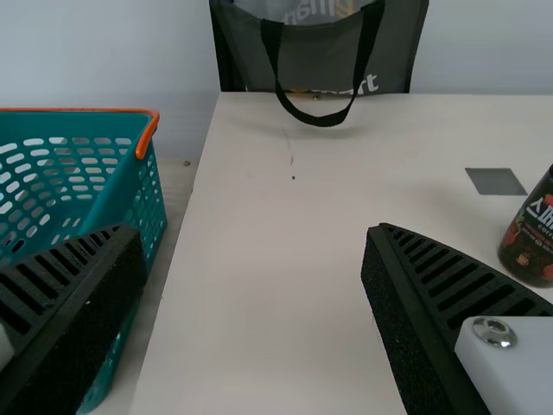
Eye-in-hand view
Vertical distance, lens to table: 297 mm.
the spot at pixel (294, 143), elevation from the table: 0 mm.
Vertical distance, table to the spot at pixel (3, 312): 227 mm.
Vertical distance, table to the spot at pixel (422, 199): 0 mm.
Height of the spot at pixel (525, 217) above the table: 67 mm.
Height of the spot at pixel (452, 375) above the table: 228 mm.
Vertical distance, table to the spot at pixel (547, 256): 50 mm.
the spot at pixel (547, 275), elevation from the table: 27 mm.
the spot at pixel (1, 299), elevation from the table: 227 mm.
